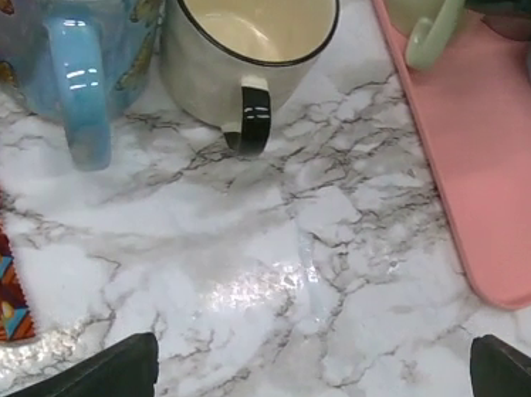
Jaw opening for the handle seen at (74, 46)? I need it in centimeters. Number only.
1.8
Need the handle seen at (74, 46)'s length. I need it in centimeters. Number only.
6.9
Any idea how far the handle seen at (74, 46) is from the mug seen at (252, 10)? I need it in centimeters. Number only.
15.8
